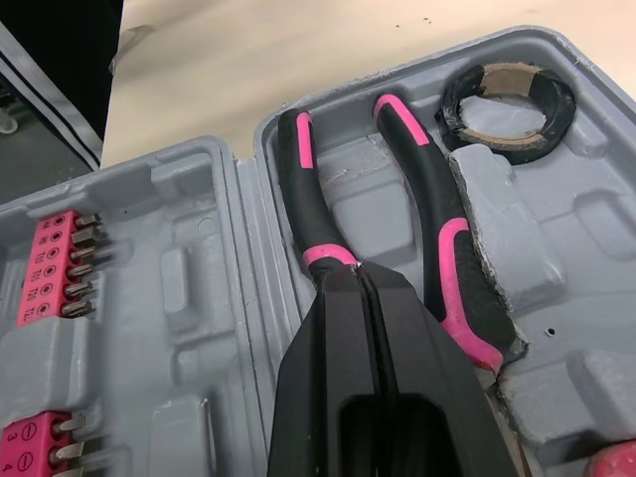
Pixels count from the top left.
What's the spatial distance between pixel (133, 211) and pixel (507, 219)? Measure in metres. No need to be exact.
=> 0.14m
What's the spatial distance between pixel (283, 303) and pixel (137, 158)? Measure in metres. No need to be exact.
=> 0.09m
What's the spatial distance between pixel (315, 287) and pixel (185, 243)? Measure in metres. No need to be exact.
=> 0.06m
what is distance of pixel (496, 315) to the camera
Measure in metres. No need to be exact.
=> 0.10m
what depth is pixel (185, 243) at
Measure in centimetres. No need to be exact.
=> 14cm
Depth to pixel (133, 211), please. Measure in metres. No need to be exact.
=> 0.16m
